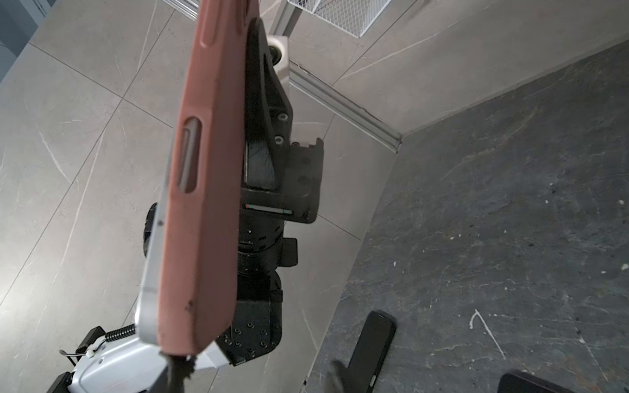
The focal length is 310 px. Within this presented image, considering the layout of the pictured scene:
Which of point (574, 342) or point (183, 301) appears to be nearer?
point (183, 301)

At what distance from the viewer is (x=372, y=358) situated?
0.569 metres

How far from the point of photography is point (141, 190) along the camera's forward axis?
69.0 centimetres

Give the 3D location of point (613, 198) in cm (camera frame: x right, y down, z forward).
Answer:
(31.3, 0.2, 40.5)

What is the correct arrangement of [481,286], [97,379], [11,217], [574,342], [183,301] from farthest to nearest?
1. [11,217]
2. [481,286]
3. [574,342]
4. [97,379]
5. [183,301]

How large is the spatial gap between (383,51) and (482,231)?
392 mm

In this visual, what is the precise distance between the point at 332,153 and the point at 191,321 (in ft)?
2.731

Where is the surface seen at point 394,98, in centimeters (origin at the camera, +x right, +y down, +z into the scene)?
(18.5, -22.5, 81.6)

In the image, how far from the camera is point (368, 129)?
919 millimetres

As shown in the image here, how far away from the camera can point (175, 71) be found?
744mm

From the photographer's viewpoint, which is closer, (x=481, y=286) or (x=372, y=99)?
(x=481, y=286)

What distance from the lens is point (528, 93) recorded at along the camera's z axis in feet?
1.920

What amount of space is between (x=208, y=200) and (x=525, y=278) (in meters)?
0.461

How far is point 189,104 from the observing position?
8.3cm

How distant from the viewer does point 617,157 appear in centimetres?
42.3

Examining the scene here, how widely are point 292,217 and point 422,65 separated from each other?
1.985 feet

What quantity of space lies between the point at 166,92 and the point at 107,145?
18.9 cm

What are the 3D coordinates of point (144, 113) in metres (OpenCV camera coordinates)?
(-0.424, -0.193, 0.707)

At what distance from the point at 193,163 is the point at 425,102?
0.779 m

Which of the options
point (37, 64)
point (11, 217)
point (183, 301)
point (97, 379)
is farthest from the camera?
point (37, 64)

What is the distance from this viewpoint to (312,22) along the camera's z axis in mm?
694

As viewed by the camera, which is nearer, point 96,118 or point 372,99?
point 96,118

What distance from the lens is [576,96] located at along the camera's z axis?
1.658 ft
